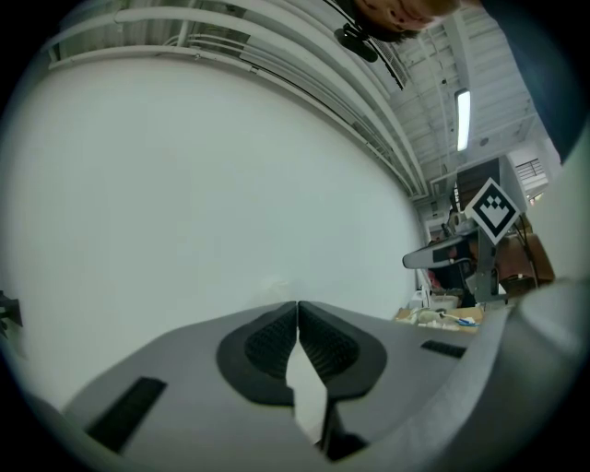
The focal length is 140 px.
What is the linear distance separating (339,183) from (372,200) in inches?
19.75

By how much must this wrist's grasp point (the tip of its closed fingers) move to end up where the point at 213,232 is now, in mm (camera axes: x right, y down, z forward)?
(-258, -60, 276)

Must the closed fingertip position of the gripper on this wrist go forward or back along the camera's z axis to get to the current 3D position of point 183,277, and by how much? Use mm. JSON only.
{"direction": "forward", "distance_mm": 202}

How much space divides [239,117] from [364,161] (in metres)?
1.274

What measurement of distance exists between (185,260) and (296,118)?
3.341ft

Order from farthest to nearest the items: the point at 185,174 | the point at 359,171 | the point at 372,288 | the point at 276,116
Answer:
the point at 359,171, the point at 372,288, the point at 276,116, the point at 185,174

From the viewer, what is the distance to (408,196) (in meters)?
2.640

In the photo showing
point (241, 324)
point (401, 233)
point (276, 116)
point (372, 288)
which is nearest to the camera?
point (241, 324)

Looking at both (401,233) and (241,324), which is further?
(401,233)

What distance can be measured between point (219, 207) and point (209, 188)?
77mm

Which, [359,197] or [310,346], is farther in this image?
[359,197]

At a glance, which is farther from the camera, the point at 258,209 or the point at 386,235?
the point at 386,235

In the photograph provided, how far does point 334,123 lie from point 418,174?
6.007 feet

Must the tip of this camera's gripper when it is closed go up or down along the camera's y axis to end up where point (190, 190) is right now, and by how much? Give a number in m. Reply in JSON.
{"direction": "up", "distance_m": 0.194}

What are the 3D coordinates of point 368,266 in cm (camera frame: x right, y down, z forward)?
(48.1, 21.4, 85.6)

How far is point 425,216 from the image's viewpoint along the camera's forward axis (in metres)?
3.136

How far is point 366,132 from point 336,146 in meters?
0.652

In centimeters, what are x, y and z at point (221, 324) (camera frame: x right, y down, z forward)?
(-4.3, 5.1, 6.6)

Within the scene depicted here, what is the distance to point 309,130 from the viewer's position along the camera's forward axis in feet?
2.702

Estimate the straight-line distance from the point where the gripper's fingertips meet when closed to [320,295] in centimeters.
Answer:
51.2

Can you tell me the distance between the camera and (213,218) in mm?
394

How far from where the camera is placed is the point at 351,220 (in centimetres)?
84.0

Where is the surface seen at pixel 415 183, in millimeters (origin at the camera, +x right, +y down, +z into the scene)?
(2255, -968, 2074)

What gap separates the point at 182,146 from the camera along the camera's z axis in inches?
14.28

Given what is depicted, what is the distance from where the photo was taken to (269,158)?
574 mm

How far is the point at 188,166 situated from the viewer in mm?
369

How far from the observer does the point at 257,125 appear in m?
0.576
